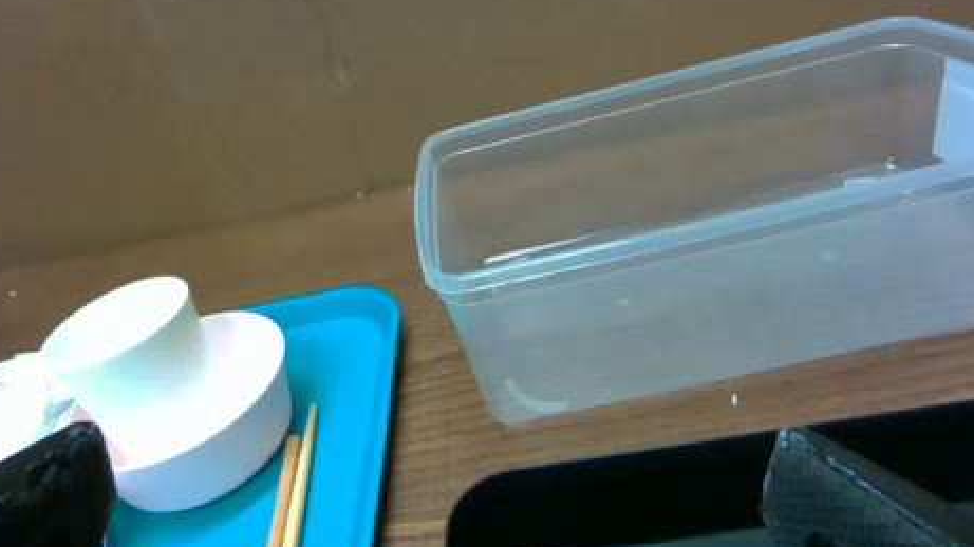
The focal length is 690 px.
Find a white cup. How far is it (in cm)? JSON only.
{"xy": [125, 351], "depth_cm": 32.5}
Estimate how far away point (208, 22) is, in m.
0.590
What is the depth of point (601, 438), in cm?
32.4
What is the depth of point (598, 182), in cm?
46.7
